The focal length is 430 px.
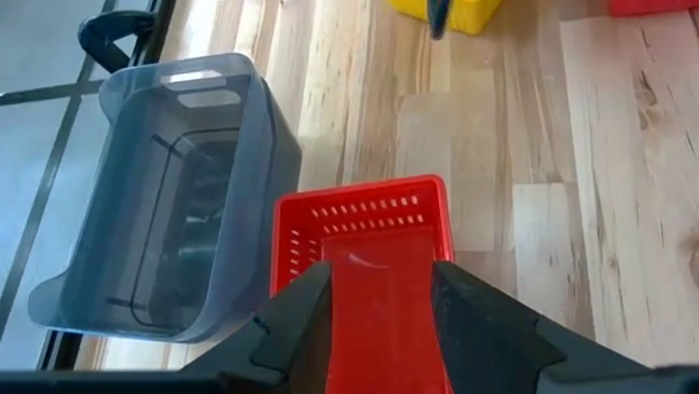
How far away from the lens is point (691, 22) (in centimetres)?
31.9

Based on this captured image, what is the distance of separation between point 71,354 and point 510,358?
0.41m

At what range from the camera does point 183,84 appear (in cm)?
33.5

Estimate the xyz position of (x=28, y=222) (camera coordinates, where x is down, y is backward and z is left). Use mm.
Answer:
(96, -1613, 1216)

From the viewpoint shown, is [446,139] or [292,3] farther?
[292,3]

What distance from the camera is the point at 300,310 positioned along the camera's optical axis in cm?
7.6

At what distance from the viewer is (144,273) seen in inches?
13.85

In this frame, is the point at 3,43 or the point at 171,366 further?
the point at 3,43

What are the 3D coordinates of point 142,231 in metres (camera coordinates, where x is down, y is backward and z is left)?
(0.029, -0.359, 0.174)

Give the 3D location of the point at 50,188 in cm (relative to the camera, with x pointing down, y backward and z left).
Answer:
(-3.1, -164.8, 115.6)

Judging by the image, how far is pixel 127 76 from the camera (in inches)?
13.11

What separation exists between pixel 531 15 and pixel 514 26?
0.02 metres

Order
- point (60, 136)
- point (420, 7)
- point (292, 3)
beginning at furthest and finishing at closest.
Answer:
point (60, 136) > point (292, 3) > point (420, 7)

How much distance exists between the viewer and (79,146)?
169.2 cm

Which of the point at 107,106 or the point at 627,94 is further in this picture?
the point at 107,106

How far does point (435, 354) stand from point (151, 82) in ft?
0.95

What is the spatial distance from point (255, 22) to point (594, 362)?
0.47 meters

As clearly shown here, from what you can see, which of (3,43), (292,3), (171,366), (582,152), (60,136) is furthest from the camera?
(3,43)

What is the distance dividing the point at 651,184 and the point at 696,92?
0.252ft

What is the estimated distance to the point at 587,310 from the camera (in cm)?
26.7

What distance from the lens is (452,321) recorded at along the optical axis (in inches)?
3.52

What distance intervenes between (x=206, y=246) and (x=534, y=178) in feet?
0.86

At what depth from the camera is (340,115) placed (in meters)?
0.38
